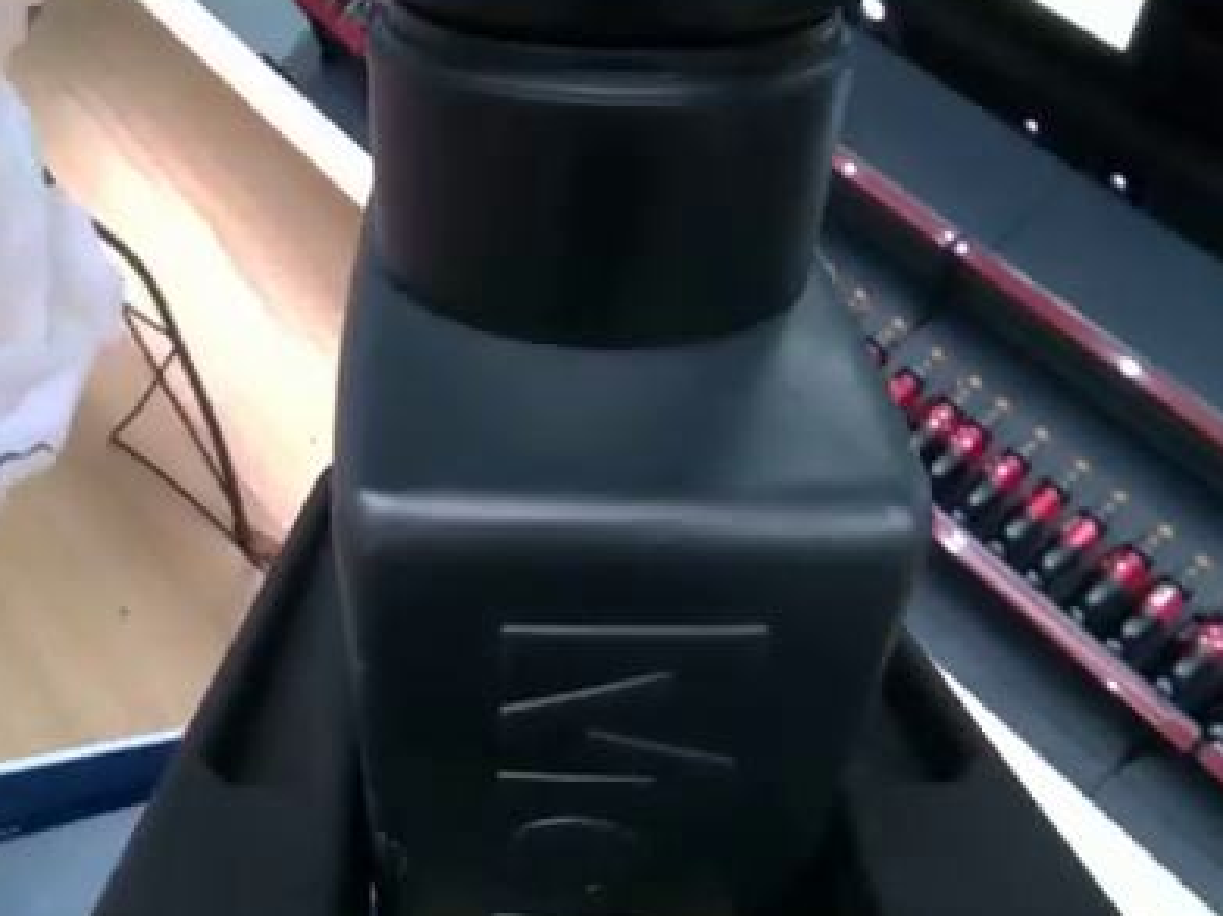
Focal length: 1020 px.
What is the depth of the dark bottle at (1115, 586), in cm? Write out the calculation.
Real size ≈ 19.0 cm
Edge pixels: (1086, 628), (1158, 526)
Apparent size = √((1158 − 1086)² + (628 − 526)²) = 125 px
Depth = focal length × real size / apparent size = 1020 × 19.0 / 125 = 155.0 cm
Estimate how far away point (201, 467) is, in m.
0.497
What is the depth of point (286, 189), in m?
0.550
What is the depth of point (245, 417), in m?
0.541
